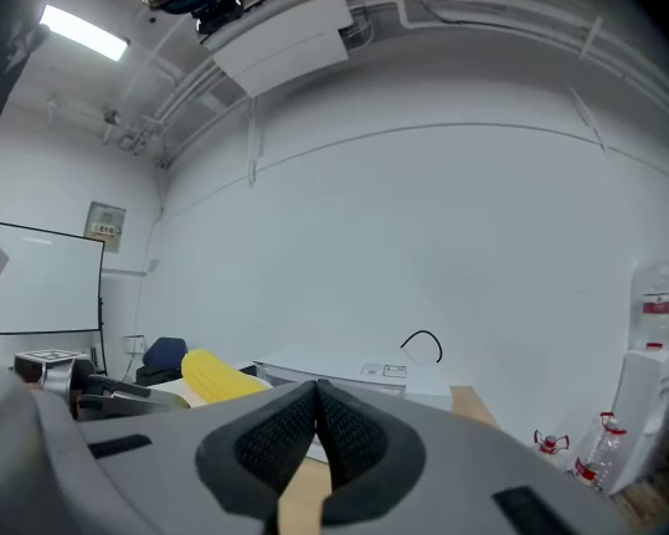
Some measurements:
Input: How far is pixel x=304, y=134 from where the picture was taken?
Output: The camera is 115.2 centimeters from pixel x=304, y=134.
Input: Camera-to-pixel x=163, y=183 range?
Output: That's 181.5 centimeters.
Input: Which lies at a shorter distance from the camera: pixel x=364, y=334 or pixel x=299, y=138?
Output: Pixel x=364, y=334 is closer to the camera.
